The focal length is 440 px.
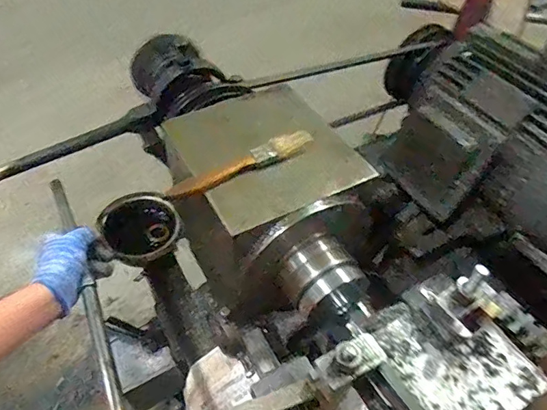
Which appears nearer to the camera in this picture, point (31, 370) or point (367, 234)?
point (367, 234)

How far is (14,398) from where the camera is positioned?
1249mm

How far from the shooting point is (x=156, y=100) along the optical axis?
0.586m

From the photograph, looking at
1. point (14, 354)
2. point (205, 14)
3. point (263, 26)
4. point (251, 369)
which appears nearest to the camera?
point (251, 369)

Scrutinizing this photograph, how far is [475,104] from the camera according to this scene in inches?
22.29

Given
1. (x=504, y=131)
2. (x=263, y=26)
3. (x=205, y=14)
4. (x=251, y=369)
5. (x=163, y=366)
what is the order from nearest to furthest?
(x=251, y=369) < (x=504, y=131) < (x=163, y=366) < (x=205, y=14) < (x=263, y=26)

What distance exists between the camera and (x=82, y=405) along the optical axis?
1234 mm

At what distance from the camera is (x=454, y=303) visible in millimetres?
403

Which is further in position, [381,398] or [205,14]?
[205,14]

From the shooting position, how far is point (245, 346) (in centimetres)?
49.6

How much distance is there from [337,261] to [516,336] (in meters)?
0.198

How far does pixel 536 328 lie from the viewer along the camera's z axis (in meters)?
0.451

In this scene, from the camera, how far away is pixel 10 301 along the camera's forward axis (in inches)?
17.60

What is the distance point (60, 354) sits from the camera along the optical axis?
1.322m

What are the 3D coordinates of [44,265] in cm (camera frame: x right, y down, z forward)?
(-25.7, 6.8, 48.7)

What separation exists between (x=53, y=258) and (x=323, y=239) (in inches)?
11.99

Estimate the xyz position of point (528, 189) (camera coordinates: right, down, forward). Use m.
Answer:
(0.297, -0.018, 0.533)

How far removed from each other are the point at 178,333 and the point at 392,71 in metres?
0.528

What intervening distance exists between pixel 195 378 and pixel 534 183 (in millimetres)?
487

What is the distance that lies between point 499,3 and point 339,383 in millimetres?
727

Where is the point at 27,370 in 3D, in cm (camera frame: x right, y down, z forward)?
(-73.7, 49.4, 129.4)

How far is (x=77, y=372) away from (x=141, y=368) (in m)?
0.803

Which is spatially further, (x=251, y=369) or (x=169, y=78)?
(x=169, y=78)
